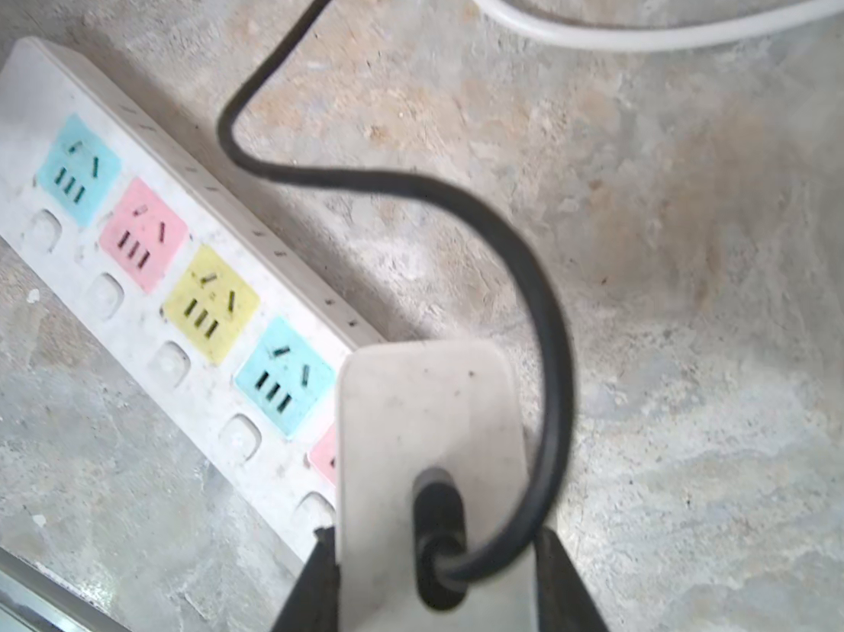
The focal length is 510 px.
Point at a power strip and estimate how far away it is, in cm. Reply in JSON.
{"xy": [233, 335], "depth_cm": 20.7}
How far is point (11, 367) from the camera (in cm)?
27.4
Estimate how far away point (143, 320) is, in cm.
21.7
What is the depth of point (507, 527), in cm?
7.9
